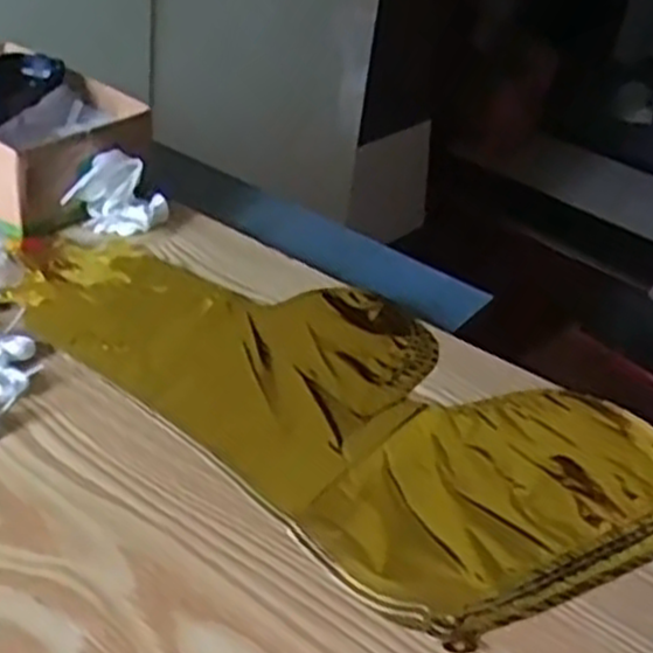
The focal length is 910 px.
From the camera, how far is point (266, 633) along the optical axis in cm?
40.6

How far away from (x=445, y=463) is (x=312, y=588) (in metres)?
0.107

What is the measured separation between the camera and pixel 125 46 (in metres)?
1.183

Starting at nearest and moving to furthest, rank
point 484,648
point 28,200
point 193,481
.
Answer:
point 484,648, point 193,481, point 28,200

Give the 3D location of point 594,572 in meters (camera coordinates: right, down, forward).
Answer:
(0.134, 0.123, 0.460)

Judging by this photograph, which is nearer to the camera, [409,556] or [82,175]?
[409,556]

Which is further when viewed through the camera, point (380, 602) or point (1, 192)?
point (1, 192)

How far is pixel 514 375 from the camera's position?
23.38 inches

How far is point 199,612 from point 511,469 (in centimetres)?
18.7

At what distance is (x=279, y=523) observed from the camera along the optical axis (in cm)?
45.9

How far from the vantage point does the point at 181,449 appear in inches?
19.53

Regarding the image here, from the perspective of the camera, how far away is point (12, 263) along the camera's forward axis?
623mm

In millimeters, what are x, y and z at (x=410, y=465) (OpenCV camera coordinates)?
(45, 74, 488)

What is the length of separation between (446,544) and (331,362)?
6.38 inches

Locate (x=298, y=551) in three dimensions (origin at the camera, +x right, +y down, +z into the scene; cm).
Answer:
(-1.4, 10.9, 44.6)

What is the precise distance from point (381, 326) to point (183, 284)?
0.451 feet

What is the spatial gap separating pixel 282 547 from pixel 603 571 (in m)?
0.162

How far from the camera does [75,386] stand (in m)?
0.532

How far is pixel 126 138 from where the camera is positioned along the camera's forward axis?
0.699m

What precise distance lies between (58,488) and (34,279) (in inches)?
7.55

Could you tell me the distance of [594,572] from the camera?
1.509ft

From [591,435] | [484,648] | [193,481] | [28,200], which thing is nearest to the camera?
[484,648]

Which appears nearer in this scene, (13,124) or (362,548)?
(362,548)
